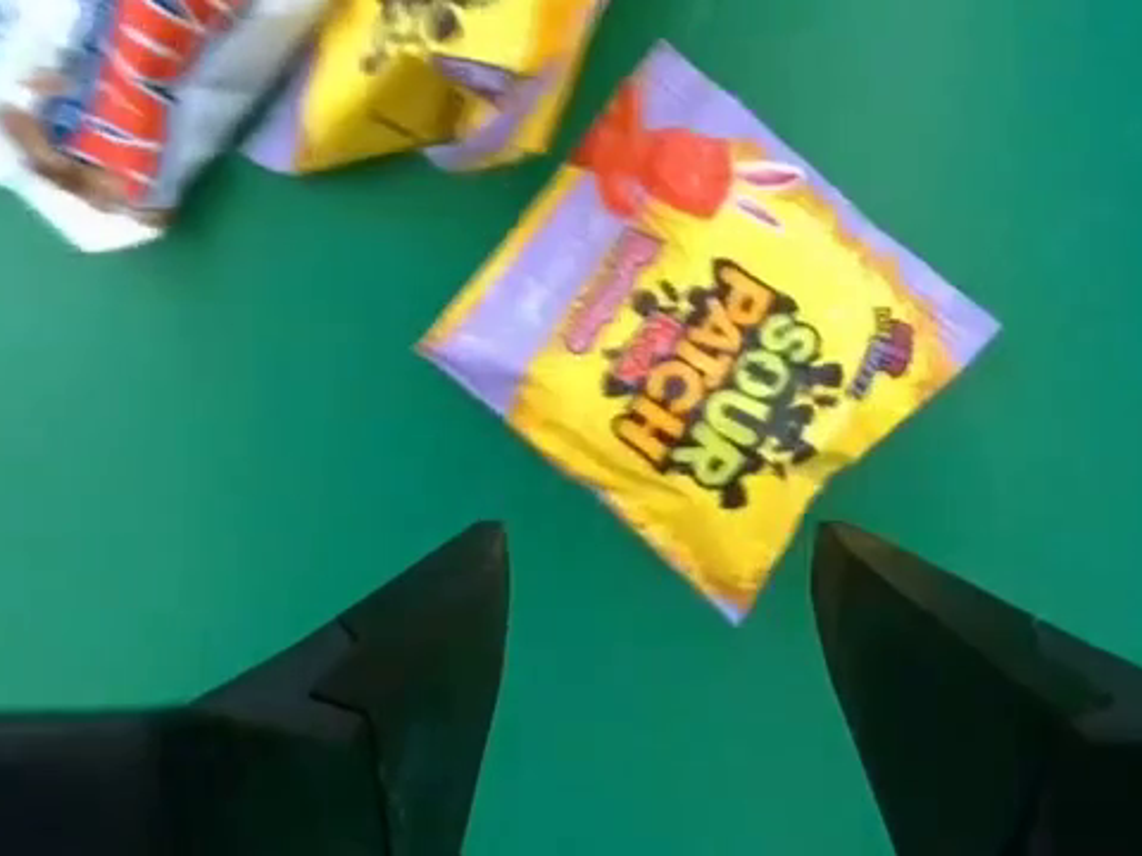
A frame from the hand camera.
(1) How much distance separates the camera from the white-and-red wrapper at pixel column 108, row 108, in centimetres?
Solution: 13.4
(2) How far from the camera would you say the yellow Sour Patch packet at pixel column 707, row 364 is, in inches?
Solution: 5.3
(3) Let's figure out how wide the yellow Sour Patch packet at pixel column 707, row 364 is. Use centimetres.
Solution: 7.5
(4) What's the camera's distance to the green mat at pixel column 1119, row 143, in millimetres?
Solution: 138
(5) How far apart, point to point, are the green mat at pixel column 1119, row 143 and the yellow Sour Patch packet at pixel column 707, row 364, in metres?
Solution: 0.085
